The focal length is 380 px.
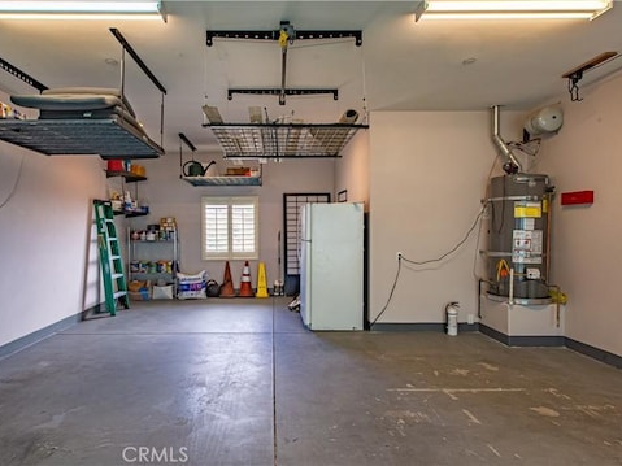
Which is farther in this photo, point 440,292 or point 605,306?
point 440,292

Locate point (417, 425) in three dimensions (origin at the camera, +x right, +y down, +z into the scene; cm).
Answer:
(71, 130, 268)

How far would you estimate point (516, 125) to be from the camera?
5158mm

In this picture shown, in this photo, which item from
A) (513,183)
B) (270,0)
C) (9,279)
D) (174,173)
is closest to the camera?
(270,0)

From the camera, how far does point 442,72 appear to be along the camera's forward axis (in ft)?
12.5

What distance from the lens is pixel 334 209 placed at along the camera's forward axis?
5.13 m

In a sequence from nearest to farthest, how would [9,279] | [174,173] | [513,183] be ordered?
[9,279]
[513,183]
[174,173]

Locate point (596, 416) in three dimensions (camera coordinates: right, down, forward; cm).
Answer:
(201, 130, 295)

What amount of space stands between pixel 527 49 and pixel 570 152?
5.49ft

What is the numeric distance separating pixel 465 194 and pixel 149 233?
5619mm

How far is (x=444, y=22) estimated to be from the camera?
2869 mm

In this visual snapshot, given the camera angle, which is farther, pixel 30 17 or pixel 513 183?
pixel 513 183

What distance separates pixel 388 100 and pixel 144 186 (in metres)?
5.23

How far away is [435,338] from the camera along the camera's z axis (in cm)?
489

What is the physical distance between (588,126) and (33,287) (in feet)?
20.9

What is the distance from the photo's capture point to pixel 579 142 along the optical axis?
4412mm

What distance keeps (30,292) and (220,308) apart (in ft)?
9.59

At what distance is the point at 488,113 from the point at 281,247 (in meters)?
4.41

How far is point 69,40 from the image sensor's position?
111 inches

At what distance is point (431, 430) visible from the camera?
8.61 ft

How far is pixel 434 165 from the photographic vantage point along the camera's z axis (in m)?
5.14

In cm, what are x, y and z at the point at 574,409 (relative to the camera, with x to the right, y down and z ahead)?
(192, 130, 304)
